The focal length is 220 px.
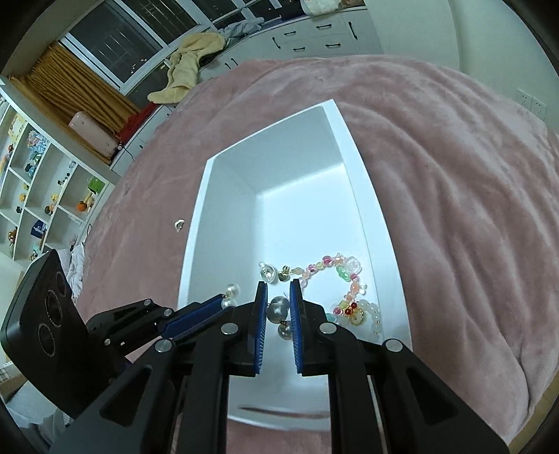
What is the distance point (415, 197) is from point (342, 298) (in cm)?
13.4

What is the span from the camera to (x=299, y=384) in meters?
0.18

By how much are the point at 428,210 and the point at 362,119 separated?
0.17m

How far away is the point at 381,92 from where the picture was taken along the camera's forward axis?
0.901 feet

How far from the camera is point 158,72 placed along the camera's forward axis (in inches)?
60.59

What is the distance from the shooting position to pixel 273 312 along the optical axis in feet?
0.39

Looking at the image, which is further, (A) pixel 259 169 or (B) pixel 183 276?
(A) pixel 259 169

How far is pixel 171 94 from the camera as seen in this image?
133.3 cm

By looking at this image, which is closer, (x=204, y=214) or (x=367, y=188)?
(x=367, y=188)

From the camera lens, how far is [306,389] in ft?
0.58

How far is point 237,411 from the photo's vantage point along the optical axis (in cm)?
12.2

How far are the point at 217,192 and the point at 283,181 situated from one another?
0.333 ft

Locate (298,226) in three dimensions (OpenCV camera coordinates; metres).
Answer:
(0.024, -0.007, 0.273)

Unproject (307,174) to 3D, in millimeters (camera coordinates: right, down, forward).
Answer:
(40, -83, 299)

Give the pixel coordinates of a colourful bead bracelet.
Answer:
[344, 276]

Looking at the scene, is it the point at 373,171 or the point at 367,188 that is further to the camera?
the point at 373,171

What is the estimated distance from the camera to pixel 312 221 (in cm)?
26.6

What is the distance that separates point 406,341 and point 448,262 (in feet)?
0.41
